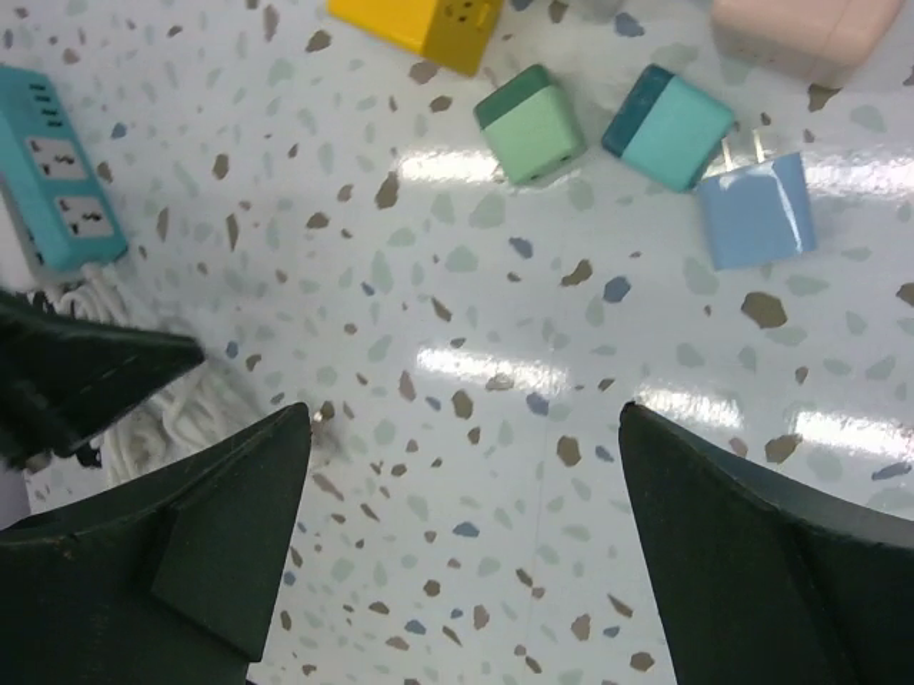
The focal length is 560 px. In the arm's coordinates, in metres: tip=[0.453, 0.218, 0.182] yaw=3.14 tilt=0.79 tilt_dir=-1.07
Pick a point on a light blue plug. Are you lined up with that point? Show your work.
Light blue plug: at (757, 207)
Going straight down, the gripper lands at: (607, 324)
Offset right in the image ≈ 0.067 m
Offset up in the image ≈ 0.059 m
Image right, in the arm's axes = (cos(yaw), sin(yaw)) = (cos(3.14), sin(3.14)) = (-1.000, 0.002)
Image up, in the arm's axes = (-sin(yaw), cos(yaw)) = (-0.002, -1.000)
Move = offset right × image right + offset up × image up = 0.067 × (-1.000, 0.002) + 0.059 × (-0.002, -1.000) = (-0.067, -0.059) m
Goal = tip + move = (0.453, 0.218) + (-0.067, -0.059) = (0.386, 0.159) m
Length of the move = √((-0.067)² + (-0.059)²) = 0.089 m
Lined up (within 0.02 m)? 0.089 ≥ 0.02, so no
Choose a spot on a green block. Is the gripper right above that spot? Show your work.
Green block: at (531, 126)
Going straight down, the gripper lands at: (607, 324)
Offset right in the image ≈ -0.034 m
Offset up in the image ≈ 0.098 m
Image right, in the arm's axes = (cos(yaw), sin(yaw)) = (cos(3.14), sin(3.14)) = (-1.000, 0.002)
Image up, in the arm's axes = (-sin(yaw), cos(yaw)) = (-0.002, -1.000)
Move = offset right × image right + offset up × image up = -0.034 × (-1.000, 0.002) + 0.098 × (-0.002, -1.000) = (0.034, -0.098) m
Goal = tip + move = (0.453, 0.218) + (0.034, -0.098) = (0.487, 0.120) m
Length of the move = √(0.034² + (-0.098)²) = 0.104 m
Lined up (within 0.02 m)? 0.104 ≥ 0.02, so no
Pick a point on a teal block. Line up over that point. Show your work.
Teal block: at (669, 126)
Going straight down, the gripper lands at: (607, 324)
Offset right in the image ≈ 0.029 m
Offset up in the image ≈ 0.094 m
Image right, in the arm's axes = (cos(yaw), sin(yaw)) = (cos(3.14), sin(3.14)) = (-1.000, 0.002)
Image up, in the arm's axes = (-sin(yaw), cos(yaw)) = (-0.002, -1.000)
Move = offset right × image right + offset up × image up = 0.029 × (-1.000, 0.002) + 0.094 × (-0.002, -1.000) = (-0.029, -0.094) m
Goal = tip + move = (0.453, 0.218) + (-0.029, -0.094) = (0.424, 0.124) m
Length of the move = √((-0.029)² + (-0.094)²) = 0.098 m
Already lined up (within 0.02 m)? 0.098 ≥ 0.02, so no
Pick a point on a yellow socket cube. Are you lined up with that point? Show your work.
Yellow socket cube: at (422, 26)
Going straight down, the gripper lands at: (607, 324)
Offset right in the image ≈ -0.073 m
Offset up in the image ≈ 0.138 m
Image right, in the arm's axes = (cos(yaw), sin(yaw)) = (cos(3.14), sin(3.14)) = (-1.000, 0.002)
Image up, in the arm's axes = (-sin(yaw), cos(yaw)) = (-0.002, -1.000)
Move = offset right × image right + offset up × image up = -0.073 × (-1.000, 0.002) + 0.138 × (-0.002, -1.000) = (0.073, -0.138) m
Goal = tip + move = (0.453, 0.218) + (0.073, -0.138) = (0.526, 0.080) m
Length of the move = √(0.073² + (-0.138)²) = 0.156 m
Lined up (within 0.02 m)? 0.156 ≥ 0.02, so no
